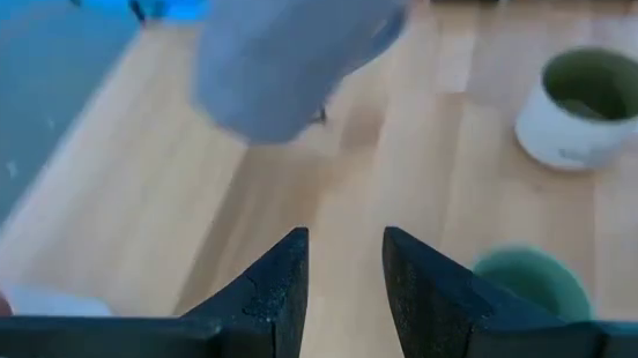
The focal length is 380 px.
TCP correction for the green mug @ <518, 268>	right 16.1 centimetres, down 12.1 centimetres
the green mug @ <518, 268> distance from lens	30.6 centimetres
